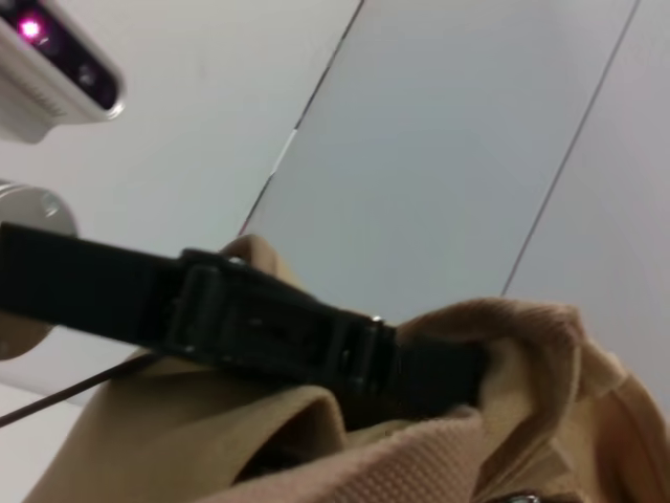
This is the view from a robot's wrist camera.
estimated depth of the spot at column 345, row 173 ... 810 mm
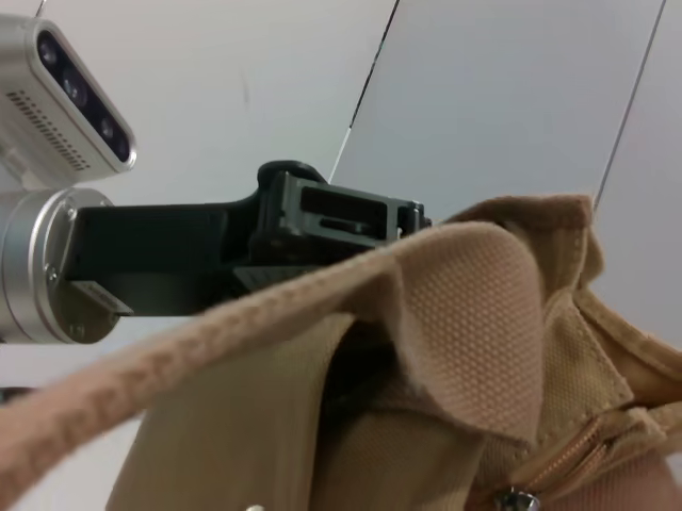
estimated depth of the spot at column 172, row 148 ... 777 mm
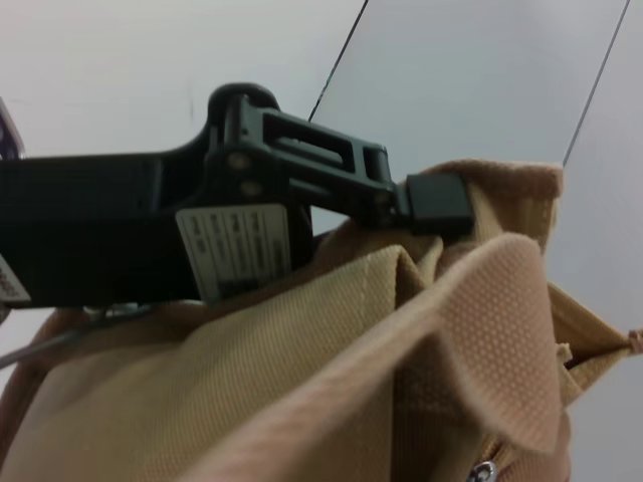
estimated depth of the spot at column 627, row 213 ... 545 mm
